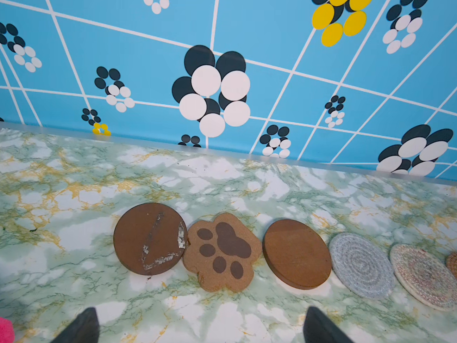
Q1. In which horizontal direction must the scratched brown disc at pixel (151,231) be translated to be centred in the frame? Format: JSON
A1. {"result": "right"}

Q2. Going by the photo, to move the paw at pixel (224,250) to where the scratched brown disc is, would you go right or left? Format: JSON
A2. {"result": "left"}

